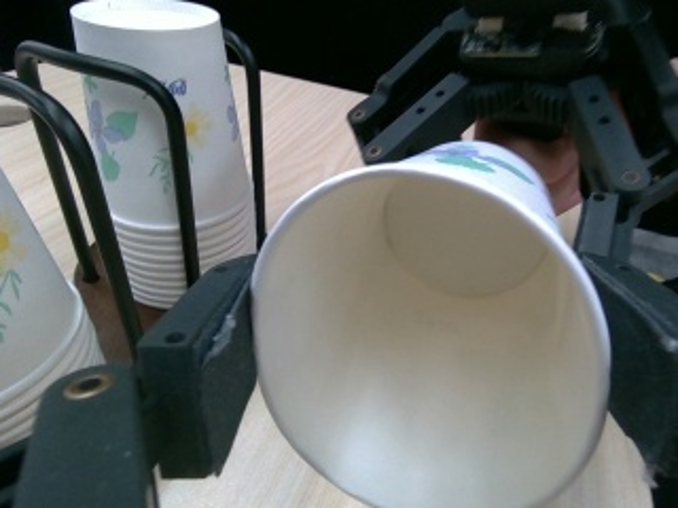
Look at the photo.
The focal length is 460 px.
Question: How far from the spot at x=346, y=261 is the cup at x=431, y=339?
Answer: About 3.2 centimetres, straight-line.

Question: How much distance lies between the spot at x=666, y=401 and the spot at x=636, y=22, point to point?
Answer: Straight line: 14.8 centimetres.

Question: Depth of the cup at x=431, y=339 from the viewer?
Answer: It's 12.2 centimetres away.

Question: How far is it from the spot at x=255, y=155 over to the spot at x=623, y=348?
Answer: roughly 20.5 centimetres

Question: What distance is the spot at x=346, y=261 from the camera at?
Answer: 11.7 centimetres, roughly.

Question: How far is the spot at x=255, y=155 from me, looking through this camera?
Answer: Roughly 24.5 centimetres.

